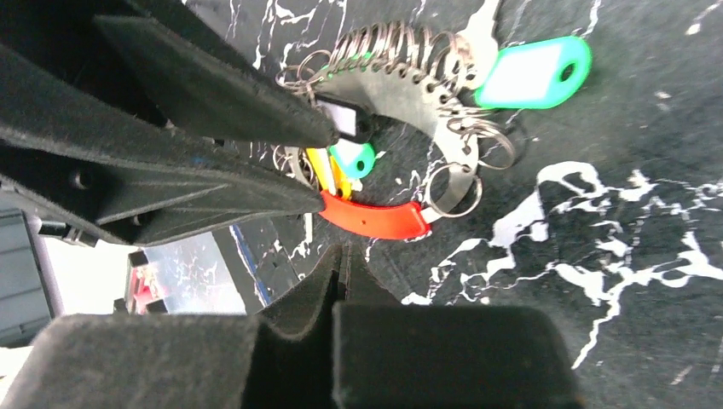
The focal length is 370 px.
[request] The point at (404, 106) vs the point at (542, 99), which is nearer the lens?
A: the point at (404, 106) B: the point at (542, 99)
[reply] B
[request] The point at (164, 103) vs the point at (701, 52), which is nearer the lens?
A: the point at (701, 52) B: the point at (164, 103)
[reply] A
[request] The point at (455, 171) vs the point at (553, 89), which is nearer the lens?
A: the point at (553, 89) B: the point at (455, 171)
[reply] A
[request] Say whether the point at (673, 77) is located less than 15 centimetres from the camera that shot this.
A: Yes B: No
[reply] A
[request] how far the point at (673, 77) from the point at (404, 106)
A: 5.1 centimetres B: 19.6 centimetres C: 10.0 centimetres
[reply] C
